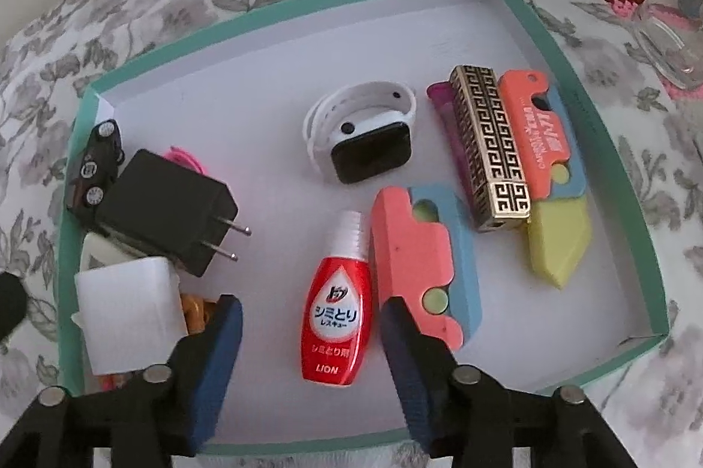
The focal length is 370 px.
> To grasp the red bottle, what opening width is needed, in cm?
2.7 cm
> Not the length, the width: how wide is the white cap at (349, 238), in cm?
1.6 cm
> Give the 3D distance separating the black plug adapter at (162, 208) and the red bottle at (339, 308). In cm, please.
8.4 cm
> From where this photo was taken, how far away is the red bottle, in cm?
14.2 cm
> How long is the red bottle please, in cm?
7.2 cm
